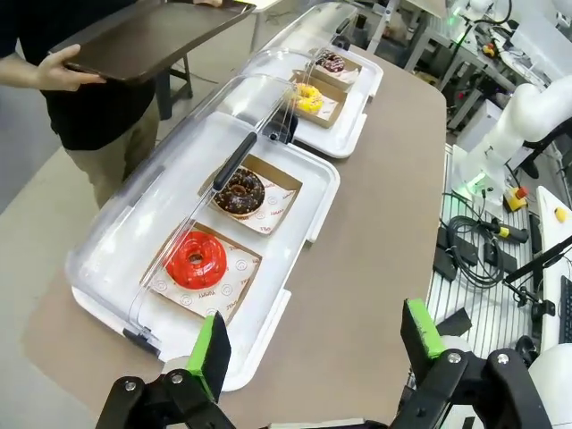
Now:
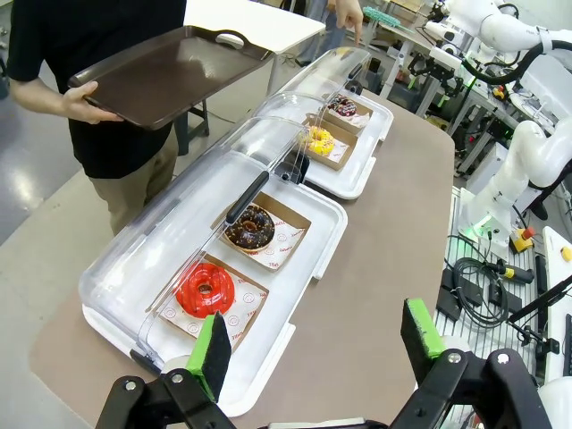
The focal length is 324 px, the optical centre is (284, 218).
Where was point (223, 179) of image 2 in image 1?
[209, 142]
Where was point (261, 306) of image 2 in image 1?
[254, 273]
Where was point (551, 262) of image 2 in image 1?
[546, 222]
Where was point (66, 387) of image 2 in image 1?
[62, 373]
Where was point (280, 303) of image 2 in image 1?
[274, 269]
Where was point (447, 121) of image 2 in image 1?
[435, 78]
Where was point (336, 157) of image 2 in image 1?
[325, 115]
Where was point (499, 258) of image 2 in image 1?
[493, 217]
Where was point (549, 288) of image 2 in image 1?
[544, 249]
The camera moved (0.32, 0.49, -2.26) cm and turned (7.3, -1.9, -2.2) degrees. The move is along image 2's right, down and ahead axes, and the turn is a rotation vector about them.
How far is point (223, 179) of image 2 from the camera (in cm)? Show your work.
In image 1: (209, 142)
Lens distortion: small
Without the rotation = (209, 142) rotated by (-7.3, 1.9, 2.2) degrees = (224, 182)
Disparity in y = 182 - 179 = 3 px, too small to triangulate
Depth ≈ 42.0 cm
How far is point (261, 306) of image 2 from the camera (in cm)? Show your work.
In image 1: (254, 273)
Lens distortion: small
Without the rotation = (254, 273) rotated by (-7.3, 1.9, 2.2) degrees = (261, 315)
Disparity in y = 315 - 306 = 9 px, too small to triangulate
Depth ≈ 50.6 cm
